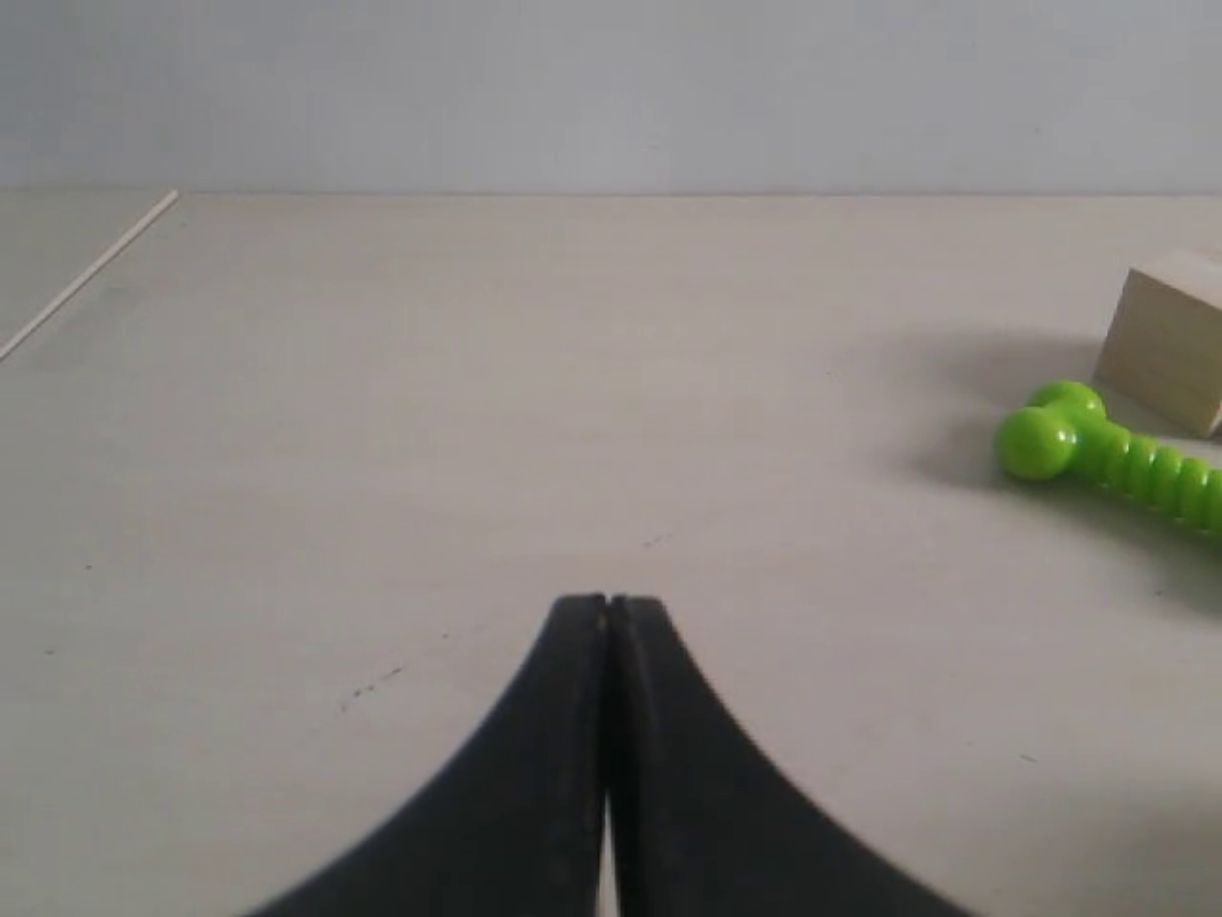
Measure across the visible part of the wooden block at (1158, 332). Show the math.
Actual size: about 7.1 cm
Edge pixels: (1158, 258), (1158, 413)
Size in the image = 413 - 258 = 155 px
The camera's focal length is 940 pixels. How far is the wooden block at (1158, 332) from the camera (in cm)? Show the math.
Distance = focal length * actual size / size in the image = 940 * 7.1 / 155 = 43.1 cm
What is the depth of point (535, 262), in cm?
58.7
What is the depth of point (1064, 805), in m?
0.28
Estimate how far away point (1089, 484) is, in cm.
40.1
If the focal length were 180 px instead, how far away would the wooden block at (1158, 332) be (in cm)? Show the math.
Distance = focal length * actual size / size in the image = 180 * 7.1 / 155 = 8.2 cm
